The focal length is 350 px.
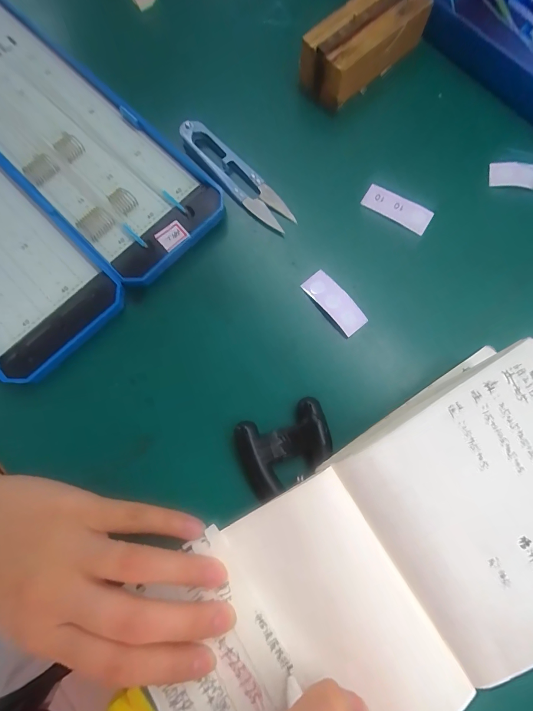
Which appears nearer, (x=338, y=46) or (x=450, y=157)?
(x=338, y=46)

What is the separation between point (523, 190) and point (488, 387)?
0.162 meters

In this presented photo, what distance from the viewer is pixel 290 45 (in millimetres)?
273

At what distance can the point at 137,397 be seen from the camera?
0.217 metres

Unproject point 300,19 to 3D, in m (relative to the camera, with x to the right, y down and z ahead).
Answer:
(0.025, -0.249, 0.263)

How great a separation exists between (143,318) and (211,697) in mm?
204

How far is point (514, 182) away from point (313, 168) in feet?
0.450

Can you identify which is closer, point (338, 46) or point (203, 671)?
point (203, 671)

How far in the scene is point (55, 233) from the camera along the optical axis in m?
0.237

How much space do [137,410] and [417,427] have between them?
0.157 meters

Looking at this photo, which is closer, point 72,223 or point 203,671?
point 203,671

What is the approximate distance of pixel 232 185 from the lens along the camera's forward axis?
24.1 centimetres

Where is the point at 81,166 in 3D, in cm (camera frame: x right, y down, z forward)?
(-12.8, -13.1, 24.6)

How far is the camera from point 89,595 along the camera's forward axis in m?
0.156

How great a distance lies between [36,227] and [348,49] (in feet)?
0.779

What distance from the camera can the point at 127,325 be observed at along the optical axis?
0.227 m

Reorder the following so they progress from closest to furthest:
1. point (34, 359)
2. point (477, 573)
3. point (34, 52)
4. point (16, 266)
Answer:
point (477, 573) → point (34, 359) → point (16, 266) → point (34, 52)

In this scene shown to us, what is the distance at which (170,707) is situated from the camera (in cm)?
16.7

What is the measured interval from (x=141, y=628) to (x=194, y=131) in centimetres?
28.6

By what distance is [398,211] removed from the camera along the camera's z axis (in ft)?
0.781

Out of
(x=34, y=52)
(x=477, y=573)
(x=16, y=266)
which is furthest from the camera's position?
(x=34, y=52)

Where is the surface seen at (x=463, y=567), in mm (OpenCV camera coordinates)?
(92, 99, 165)

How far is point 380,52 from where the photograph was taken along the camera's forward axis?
0.238 metres
